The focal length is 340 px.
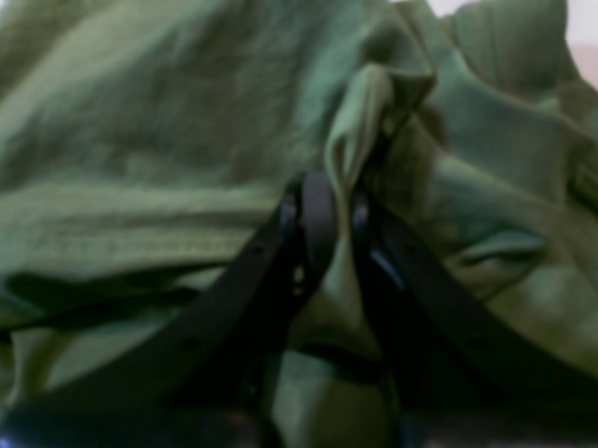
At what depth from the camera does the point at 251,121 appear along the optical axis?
12.1cm

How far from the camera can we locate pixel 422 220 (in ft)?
0.36

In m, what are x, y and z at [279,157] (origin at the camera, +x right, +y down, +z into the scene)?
(-0.006, -0.023, 0.119)

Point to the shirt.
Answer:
(126,155)

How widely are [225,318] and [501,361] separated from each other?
1.91 inches

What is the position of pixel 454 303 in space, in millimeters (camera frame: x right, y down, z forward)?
(30, 16, 64)

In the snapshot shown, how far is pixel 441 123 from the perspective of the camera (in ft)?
0.36

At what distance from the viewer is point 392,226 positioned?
90mm

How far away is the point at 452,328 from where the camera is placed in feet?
0.19

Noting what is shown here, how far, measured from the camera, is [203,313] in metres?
0.07

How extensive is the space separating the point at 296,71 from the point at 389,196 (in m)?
0.05

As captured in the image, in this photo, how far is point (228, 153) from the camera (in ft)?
0.40

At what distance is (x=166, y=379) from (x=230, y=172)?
8.0 centimetres

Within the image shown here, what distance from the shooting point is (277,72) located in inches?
4.68
